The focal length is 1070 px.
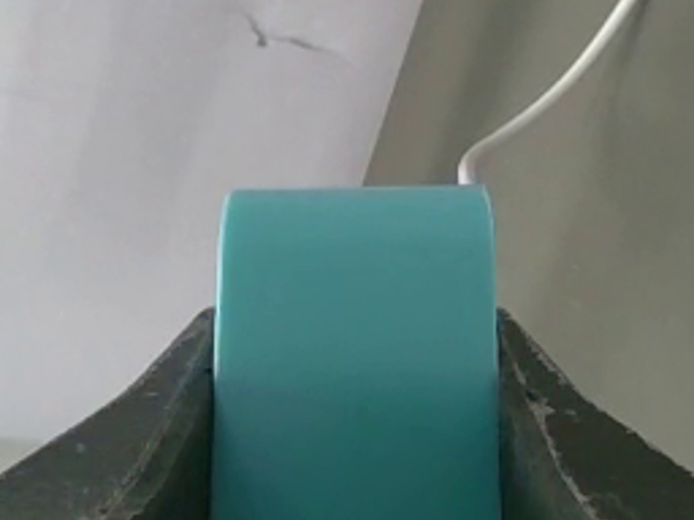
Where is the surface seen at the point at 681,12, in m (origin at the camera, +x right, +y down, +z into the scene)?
(0.142, -0.105, 0.439)

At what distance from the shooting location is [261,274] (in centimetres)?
12.4

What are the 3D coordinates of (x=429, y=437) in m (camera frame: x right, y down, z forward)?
(0.009, 0.019, 0.116)

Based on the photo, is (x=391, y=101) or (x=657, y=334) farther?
(x=391, y=101)

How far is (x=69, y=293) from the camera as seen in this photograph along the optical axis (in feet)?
3.28

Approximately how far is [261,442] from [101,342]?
93.3 centimetres

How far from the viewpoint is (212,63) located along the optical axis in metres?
0.94

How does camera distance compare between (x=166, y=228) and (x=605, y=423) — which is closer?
(x=605, y=423)

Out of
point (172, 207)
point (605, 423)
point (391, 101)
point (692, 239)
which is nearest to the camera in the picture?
point (605, 423)

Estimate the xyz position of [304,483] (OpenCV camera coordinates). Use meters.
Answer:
(-0.004, 0.024, 0.115)

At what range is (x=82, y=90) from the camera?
936 millimetres

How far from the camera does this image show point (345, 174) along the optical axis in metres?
0.99

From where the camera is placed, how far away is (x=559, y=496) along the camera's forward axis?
3.51 inches

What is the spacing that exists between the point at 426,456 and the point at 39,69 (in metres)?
0.88

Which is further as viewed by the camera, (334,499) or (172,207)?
(172,207)

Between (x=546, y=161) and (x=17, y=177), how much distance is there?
0.57 m

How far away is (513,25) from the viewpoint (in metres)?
0.64

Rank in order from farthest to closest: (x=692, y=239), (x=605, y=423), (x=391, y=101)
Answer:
(x=391, y=101) → (x=692, y=239) → (x=605, y=423)

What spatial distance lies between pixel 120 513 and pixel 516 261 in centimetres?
48.0

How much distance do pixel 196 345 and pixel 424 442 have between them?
3.1 cm

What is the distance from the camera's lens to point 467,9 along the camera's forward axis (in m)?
0.75

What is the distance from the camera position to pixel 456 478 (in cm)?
11.4
